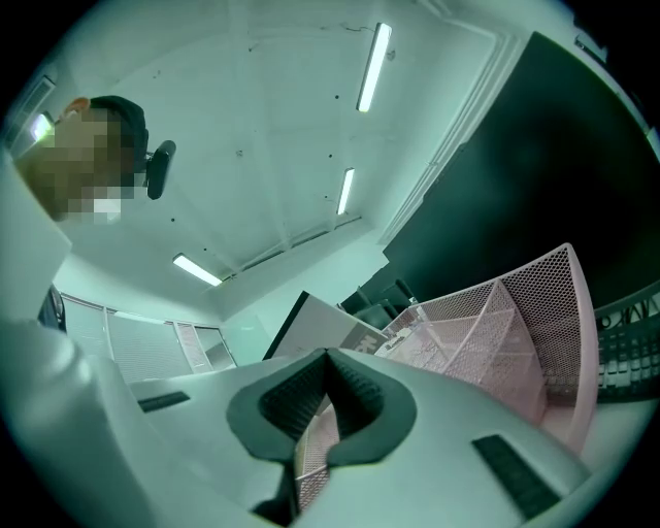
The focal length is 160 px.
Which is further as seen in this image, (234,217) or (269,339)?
(269,339)

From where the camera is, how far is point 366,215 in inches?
171.75

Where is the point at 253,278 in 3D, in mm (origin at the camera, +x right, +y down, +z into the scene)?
(-1865, 309, 3514)

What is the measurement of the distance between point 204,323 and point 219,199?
2.306m

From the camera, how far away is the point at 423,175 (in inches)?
91.72

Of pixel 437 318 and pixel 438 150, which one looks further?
pixel 438 150

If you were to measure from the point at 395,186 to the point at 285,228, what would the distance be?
8.780 feet

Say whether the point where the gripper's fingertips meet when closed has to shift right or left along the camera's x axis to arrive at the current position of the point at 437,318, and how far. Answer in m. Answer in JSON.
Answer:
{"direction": "right", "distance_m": 0.214}

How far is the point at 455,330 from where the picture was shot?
0.707ft

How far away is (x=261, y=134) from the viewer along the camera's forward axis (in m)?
1.519

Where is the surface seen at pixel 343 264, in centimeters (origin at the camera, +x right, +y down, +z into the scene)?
(32.8, -3.9, 382.2)

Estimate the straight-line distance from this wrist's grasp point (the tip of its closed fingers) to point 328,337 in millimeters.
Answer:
108

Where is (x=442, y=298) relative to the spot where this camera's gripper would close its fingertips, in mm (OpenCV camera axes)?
(197, 2, 121)

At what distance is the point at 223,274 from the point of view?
3496mm

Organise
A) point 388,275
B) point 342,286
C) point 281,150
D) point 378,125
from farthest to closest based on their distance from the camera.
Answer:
point 342,286, point 378,125, point 281,150, point 388,275

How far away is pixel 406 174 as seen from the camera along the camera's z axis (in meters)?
2.722

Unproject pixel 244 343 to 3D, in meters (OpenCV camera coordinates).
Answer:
(-1.816, 1.650, 2.857)

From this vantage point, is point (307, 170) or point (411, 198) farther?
point (411, 198)

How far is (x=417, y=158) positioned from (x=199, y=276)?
429.4 centimetres

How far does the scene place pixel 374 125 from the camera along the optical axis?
7.200ft

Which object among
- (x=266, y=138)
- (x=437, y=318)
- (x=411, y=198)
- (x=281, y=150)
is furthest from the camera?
(x=411, y=198)

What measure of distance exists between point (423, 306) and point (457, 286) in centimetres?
7.9

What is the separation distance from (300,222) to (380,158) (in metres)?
2.347

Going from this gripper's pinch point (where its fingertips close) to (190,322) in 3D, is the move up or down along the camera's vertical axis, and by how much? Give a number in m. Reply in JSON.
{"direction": "down", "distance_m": 0.910}

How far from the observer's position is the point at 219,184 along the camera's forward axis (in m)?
1.834

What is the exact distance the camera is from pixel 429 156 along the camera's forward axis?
7.019 ft

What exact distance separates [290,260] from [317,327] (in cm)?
372.3
